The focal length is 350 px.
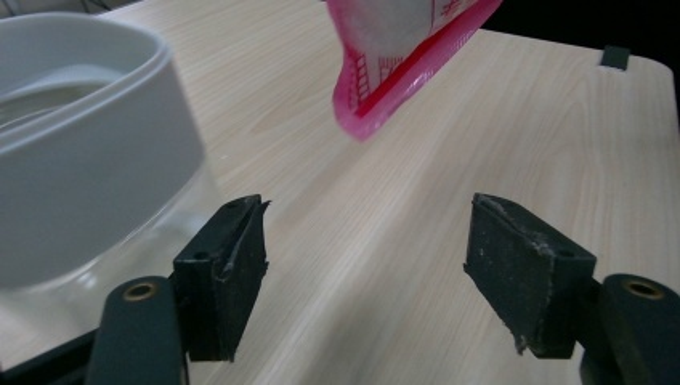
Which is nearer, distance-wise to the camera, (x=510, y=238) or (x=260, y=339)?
(x=510, y=238)

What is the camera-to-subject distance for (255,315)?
14.8 centimetres

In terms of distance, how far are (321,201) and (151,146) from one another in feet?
0.371

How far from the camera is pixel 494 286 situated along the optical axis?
8.7 cm

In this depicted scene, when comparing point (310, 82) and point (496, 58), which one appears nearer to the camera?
point (310, 82)

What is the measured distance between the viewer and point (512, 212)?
3.39 inches

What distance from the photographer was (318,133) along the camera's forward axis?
243mm

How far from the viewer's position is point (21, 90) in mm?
115

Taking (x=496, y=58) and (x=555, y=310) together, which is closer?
(x=555, y=310)

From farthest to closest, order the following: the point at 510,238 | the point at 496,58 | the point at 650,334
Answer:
the point at 496,58
the point at 510,238
the point at 650,334

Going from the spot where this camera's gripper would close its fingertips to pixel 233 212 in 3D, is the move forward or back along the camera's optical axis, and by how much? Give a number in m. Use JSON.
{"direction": "back", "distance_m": 0.025}

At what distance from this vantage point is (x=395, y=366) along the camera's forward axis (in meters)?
0.134

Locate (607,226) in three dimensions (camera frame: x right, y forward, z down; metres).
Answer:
(0.143, 0.183, 0.019)

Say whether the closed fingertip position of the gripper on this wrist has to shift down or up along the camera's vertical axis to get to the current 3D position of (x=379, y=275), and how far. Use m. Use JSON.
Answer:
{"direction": "down", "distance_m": 0.033}

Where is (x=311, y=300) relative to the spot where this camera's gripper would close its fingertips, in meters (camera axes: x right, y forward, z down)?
(-0.022, 0.040, 0.042)

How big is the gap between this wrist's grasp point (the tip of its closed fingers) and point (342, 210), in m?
0.079

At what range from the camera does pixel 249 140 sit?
0.237 m

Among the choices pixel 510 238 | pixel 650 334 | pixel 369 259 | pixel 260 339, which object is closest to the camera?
pixel 650 334

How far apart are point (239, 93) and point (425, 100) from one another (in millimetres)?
150

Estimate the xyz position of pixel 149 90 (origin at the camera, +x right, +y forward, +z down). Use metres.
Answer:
(-0.048, 0.087, -0.025)

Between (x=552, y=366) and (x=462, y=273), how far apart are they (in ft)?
0.163

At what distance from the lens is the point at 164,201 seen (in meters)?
0.102

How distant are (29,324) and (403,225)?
171mm

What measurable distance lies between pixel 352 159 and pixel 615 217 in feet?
0.495

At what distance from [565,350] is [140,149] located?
0.357 feet

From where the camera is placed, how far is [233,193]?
7.88 inches

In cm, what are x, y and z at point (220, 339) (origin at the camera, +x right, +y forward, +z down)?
(-2.4, 7.0, 3.0)
